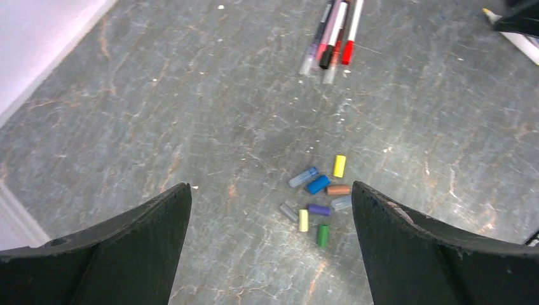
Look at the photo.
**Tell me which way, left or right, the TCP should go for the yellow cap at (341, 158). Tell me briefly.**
Looks like right.

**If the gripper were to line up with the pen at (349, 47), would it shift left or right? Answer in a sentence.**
For the pen at (349, 47), it's right.

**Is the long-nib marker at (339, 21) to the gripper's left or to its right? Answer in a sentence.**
Pretty sure it's right.

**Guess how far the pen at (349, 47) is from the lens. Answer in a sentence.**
It's roughly 39.9 centimetres from the lens.

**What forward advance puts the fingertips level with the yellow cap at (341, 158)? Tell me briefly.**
16.0 centimetres.

